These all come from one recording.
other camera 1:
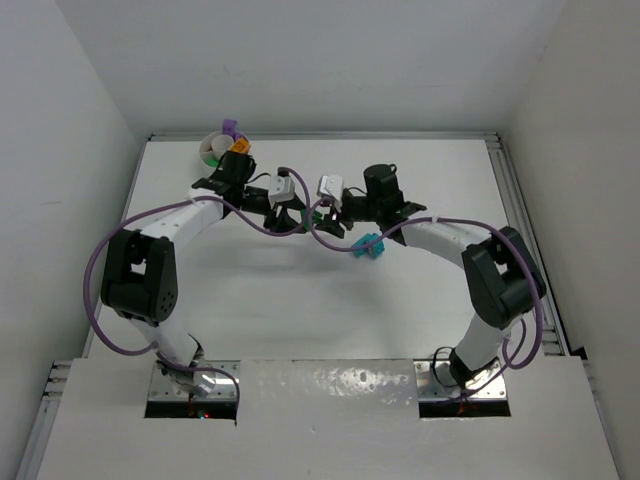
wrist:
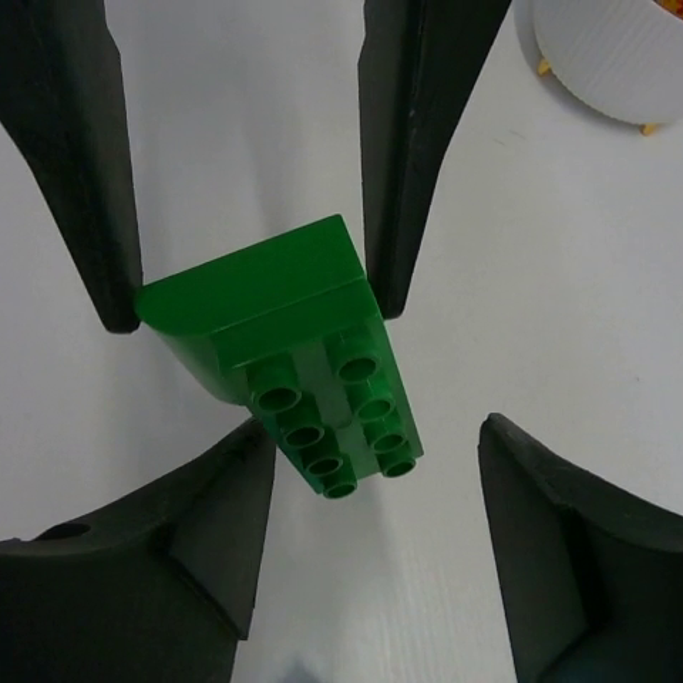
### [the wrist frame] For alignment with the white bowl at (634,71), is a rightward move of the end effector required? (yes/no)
yes

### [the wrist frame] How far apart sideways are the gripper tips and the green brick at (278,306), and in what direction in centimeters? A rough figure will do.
left: 2

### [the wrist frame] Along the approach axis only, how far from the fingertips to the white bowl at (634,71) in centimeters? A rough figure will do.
27

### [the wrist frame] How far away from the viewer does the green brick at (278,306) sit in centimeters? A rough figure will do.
11

